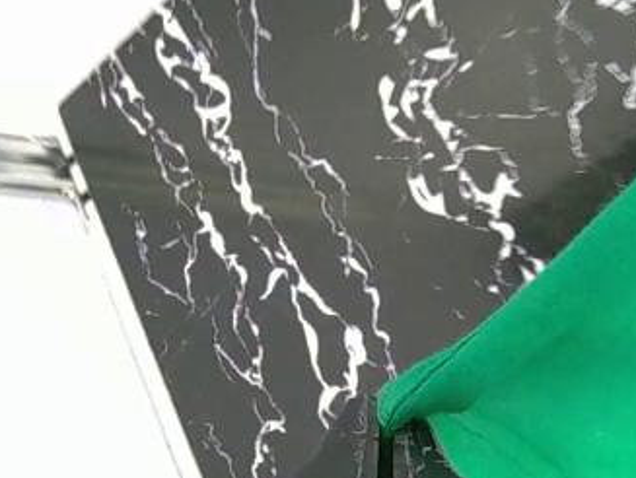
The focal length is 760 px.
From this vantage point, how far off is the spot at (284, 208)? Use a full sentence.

Measured from the camera, the spot at (284, 208) is 43.6 centimetres away.

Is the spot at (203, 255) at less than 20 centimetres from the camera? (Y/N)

N.

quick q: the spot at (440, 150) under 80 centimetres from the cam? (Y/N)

Y.

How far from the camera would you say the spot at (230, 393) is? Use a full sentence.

Measured from the camera, the spot at (230, 393) is 45.6 centimetres away.

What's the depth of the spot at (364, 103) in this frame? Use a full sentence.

In camera coordinates, the spot at (364, 103) has a depth of 40.8 centimetres.

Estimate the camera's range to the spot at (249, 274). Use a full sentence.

The distance from the camera to the spot at (249, 274) is 44.9 centimetres.

